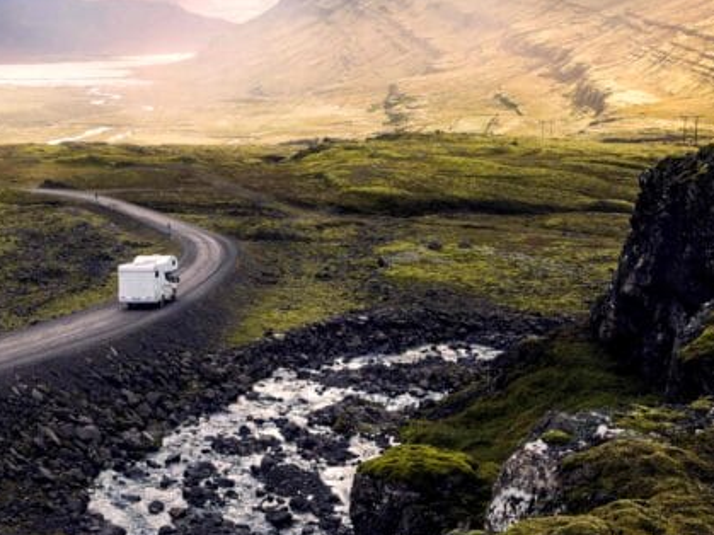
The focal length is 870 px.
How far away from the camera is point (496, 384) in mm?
46267

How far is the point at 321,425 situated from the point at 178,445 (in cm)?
945

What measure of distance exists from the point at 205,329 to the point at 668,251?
3473 centimetres

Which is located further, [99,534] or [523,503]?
[99,534]

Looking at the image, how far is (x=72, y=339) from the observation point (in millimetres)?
57375

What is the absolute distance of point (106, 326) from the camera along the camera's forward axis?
62208mm

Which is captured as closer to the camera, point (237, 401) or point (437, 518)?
point (437, 518)

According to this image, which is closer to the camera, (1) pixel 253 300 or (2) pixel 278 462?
(2) pixel 278 462

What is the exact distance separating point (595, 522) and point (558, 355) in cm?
2351

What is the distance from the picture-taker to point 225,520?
135ft

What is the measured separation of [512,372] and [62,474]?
2301 centimetres

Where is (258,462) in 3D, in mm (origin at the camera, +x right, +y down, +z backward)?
(-5671, 10746, -48857)

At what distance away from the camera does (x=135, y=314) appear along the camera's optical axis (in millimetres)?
66786

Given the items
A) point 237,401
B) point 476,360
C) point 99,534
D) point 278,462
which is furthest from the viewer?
point 476,360

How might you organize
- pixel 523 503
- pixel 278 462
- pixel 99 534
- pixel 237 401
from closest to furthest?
pixel 523 503
pixel 99 534
pixel 278 462
pixel 237 401

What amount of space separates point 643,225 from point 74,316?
39.3 m

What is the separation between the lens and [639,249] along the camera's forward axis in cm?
4904

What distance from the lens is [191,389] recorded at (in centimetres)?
5915

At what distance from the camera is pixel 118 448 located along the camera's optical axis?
48030mm

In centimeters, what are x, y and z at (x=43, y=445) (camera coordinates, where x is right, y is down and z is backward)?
(-1648, 951, -4422)

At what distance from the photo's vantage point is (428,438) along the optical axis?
42.7 m

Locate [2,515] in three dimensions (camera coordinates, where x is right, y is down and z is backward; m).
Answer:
(-16.04, 11.38, -37.88)

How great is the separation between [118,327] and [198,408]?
390 inches
